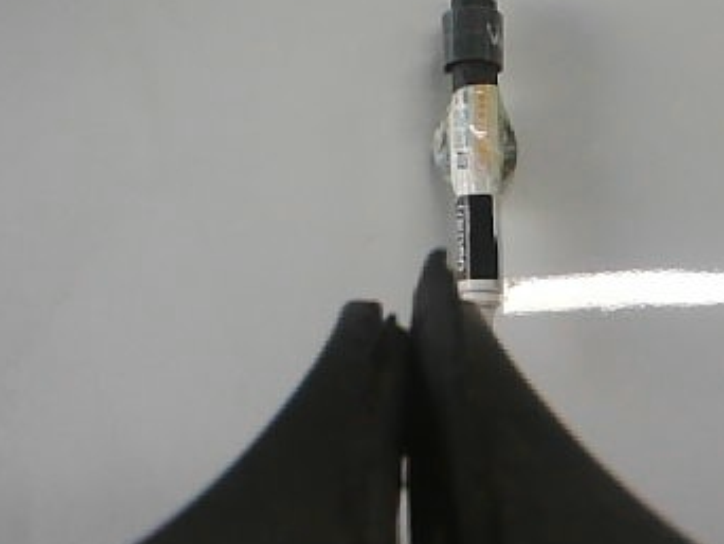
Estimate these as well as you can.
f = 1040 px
Query: Along the viewing direction, how far away is the surface at column 151, row 98?
Result: 382 millimetres
Query: Along the viewing direction, how far away is the surface at column 496, row 210?
Result: 345 millimetres
Query: Along the viewing direction, how far away is the surface at column 348, row 75?
Result: 378 millimetres
